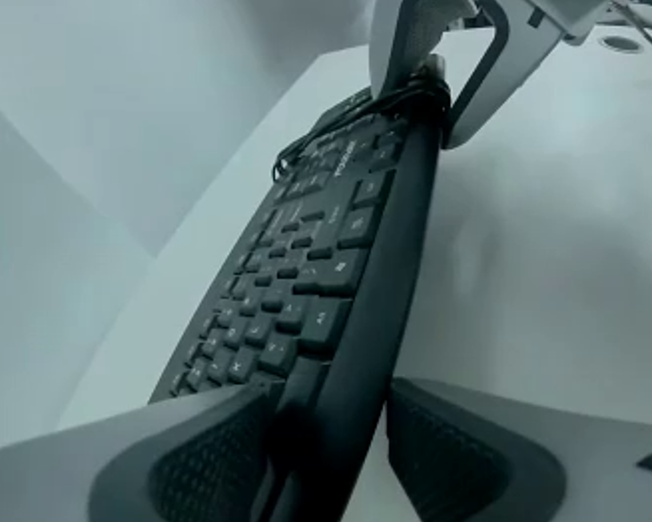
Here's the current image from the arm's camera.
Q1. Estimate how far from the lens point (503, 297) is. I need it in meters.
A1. Roughly 0.159 meters

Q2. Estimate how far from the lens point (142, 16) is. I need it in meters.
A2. Roughly 0.368 meters

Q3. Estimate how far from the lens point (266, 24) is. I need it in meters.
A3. Roughly 0.612 meters

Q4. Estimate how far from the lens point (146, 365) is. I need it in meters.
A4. Roughly 0.219 meters

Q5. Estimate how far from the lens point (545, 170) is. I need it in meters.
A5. Roughly 0.195 meters

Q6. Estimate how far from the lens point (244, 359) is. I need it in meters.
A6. Roughly 0.112 meters

